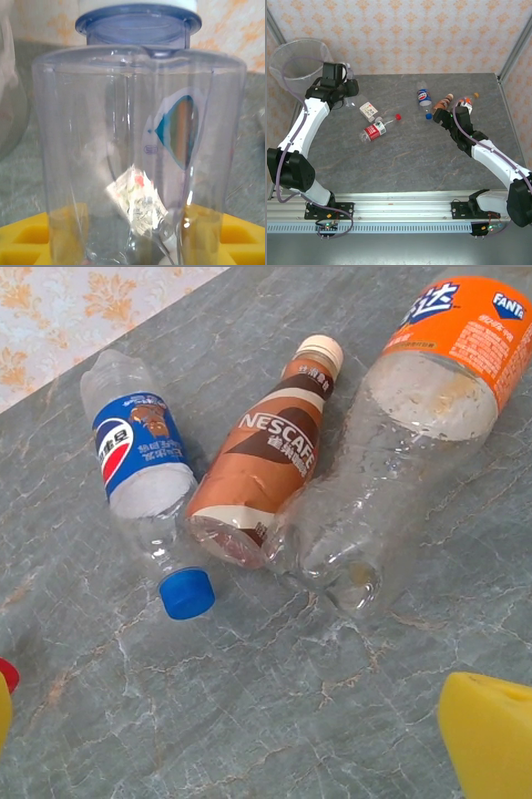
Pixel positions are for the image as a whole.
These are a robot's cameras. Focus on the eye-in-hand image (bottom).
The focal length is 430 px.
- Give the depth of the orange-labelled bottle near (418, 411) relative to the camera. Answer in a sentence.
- The distance from the camera to the orange-labelled bottle near (418, 411) is 203 millimetres.
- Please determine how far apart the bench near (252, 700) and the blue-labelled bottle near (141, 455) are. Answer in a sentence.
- Between the bench near (252, 700) and the blue-labelled bottle near (141, 455), the distance is 168 millimetres.
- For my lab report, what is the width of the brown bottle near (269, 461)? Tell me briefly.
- The brown bottle near (269, 461) is approximately 53 millimetres in width.
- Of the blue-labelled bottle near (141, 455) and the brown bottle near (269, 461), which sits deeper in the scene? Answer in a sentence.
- Of the pair the blue-labelled bottle near (141, 455) and the brown bottle near (269, 461), the one farther out is the blue-labelled bottle.
